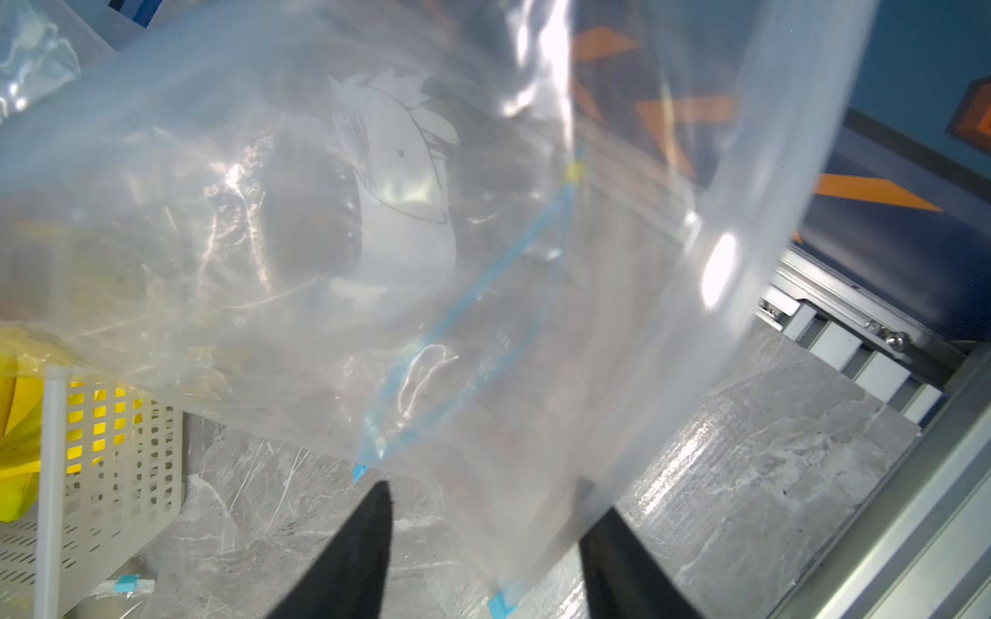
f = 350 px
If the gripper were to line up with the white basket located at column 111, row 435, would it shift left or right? left
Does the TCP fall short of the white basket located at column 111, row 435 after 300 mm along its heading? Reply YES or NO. NO
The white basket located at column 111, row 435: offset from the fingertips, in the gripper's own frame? left: 266 mm; down: 100 mm; forward: 115 mm
